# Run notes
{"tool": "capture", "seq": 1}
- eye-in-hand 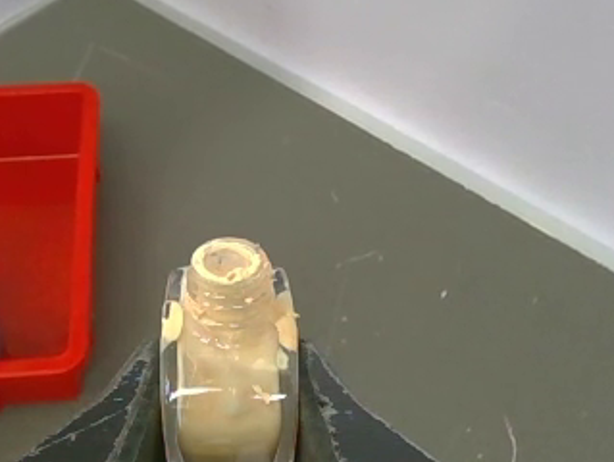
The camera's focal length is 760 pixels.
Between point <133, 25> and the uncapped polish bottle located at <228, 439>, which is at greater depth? point <133, 25>
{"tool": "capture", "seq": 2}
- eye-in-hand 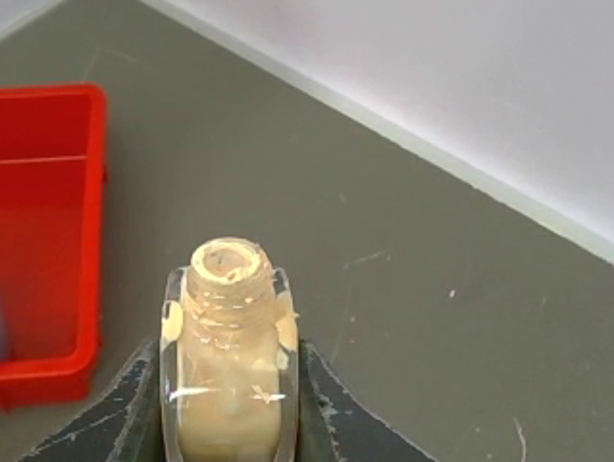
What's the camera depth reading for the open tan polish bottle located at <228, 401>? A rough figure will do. about 11 cm
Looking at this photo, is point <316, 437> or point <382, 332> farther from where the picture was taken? point <382, 332>
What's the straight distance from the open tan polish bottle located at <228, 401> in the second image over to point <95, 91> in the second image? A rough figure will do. about 60 cm
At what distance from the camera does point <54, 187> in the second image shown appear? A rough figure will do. about 69 cm
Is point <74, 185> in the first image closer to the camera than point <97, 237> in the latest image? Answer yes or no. no
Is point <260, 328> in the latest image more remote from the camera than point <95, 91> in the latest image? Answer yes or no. no
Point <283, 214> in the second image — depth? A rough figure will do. about 69 cm
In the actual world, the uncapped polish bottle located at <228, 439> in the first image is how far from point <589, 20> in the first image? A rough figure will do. about 57 cm
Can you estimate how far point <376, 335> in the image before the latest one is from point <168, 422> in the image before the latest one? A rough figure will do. about 52 cm
